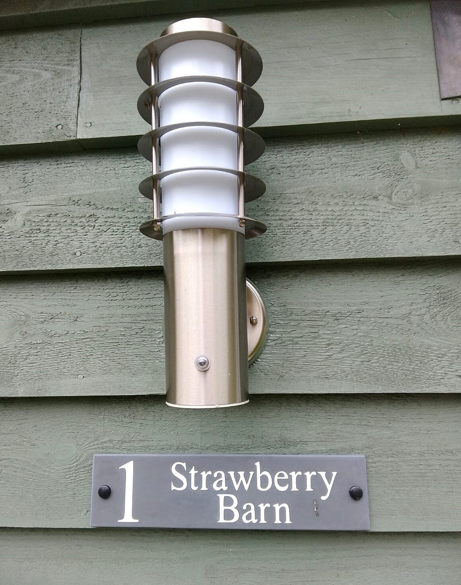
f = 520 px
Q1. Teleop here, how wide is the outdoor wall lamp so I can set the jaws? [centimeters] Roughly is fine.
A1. Around 10 cm.

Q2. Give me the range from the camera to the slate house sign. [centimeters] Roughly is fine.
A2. Around 56 cm.

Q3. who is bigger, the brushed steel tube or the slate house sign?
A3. The slate house sign.

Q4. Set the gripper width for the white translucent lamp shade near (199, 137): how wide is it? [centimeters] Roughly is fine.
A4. Around 7 cm.

